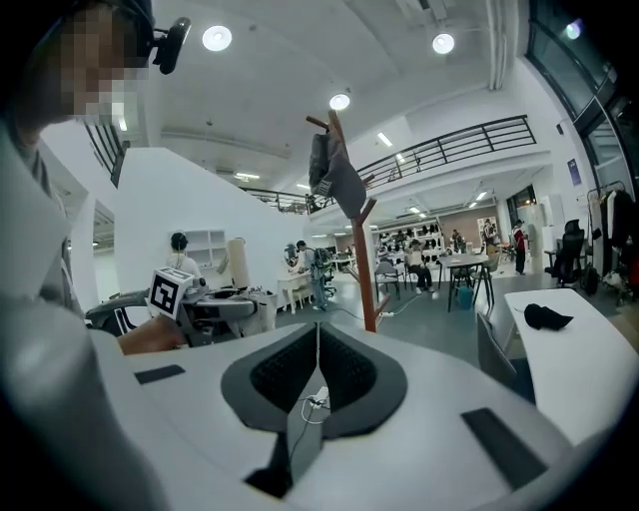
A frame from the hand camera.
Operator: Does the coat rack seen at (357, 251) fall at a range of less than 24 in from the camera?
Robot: Yes
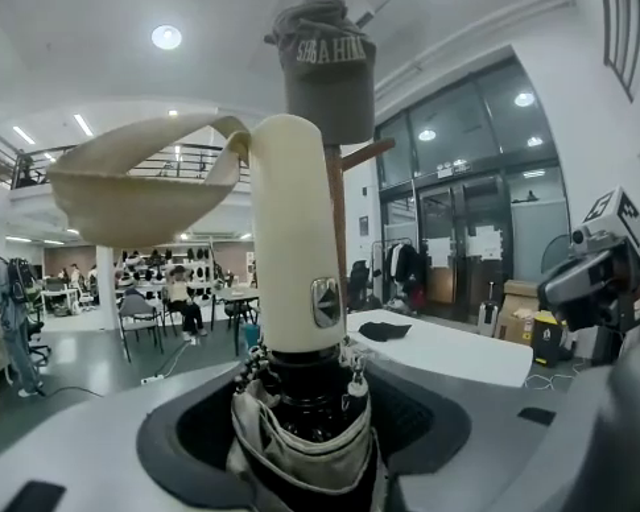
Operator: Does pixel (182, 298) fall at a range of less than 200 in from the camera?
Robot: Yes
